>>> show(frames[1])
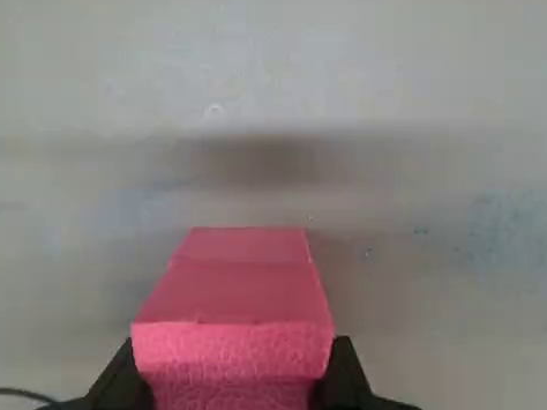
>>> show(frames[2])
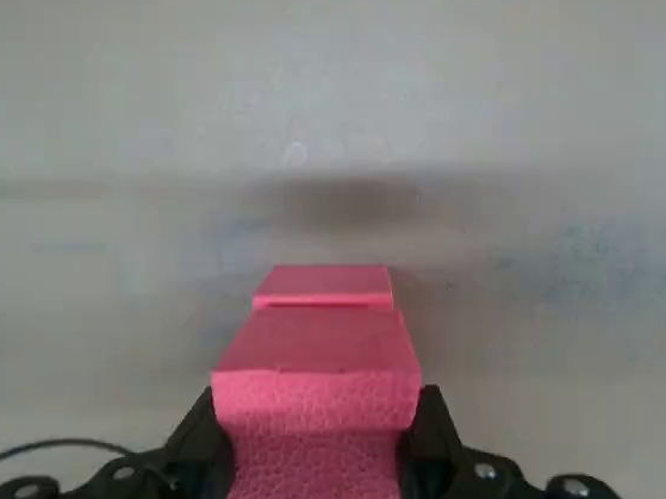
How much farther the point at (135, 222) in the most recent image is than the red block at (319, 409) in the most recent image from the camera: 14 cm.
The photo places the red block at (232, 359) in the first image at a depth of 11 cm.
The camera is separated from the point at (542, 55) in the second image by 23 cm.
